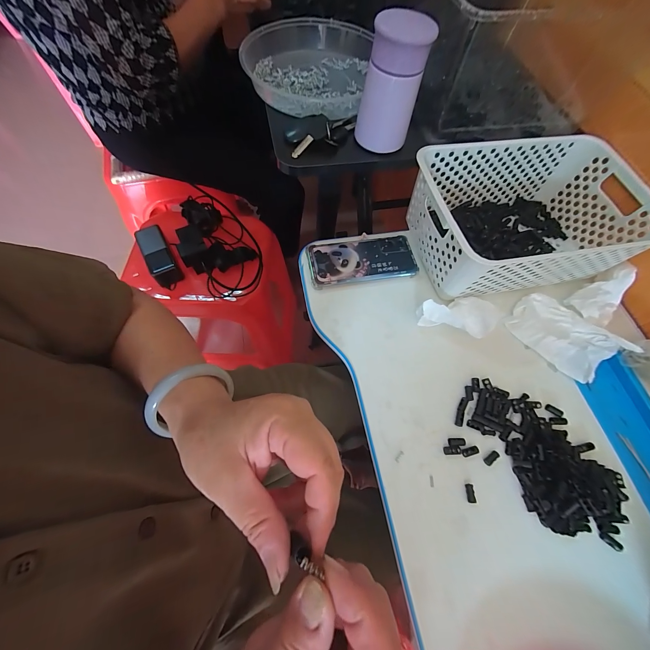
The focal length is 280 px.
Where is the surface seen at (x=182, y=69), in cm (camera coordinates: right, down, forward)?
(-26.1, -46.8, 51.6)

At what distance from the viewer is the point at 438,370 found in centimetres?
37.8

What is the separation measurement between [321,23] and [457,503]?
788 millimetres

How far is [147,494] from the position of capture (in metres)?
0.223

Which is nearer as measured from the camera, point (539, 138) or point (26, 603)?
point (26, 603)

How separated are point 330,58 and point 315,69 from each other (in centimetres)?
6.1

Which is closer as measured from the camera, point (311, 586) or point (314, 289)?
point (311, 586)

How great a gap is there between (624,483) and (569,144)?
0.498 meters

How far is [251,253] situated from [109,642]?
1.957ft

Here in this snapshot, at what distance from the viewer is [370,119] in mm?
418

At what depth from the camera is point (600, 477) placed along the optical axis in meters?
0.335

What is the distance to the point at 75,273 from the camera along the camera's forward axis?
0.262 meters

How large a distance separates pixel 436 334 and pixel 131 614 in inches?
15.74

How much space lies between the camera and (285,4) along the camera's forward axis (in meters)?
0.577

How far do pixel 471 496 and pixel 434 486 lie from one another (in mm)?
41

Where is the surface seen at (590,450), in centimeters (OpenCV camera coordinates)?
(32.9, 15.6, 34.9)

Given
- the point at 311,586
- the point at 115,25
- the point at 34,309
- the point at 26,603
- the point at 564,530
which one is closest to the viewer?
the point at 311,586

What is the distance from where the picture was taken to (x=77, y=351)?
9.63 inches

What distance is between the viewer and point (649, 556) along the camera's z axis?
0.307m

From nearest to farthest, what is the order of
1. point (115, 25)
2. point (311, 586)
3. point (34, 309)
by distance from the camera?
1. point (311, 586)
2. point (34, 309)
3. point (115, 25)

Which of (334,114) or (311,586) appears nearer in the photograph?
(311,586)

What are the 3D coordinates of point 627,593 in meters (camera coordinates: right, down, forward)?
(0.313, 0.278, 0.292)

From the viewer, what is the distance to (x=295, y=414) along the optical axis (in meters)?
0.165
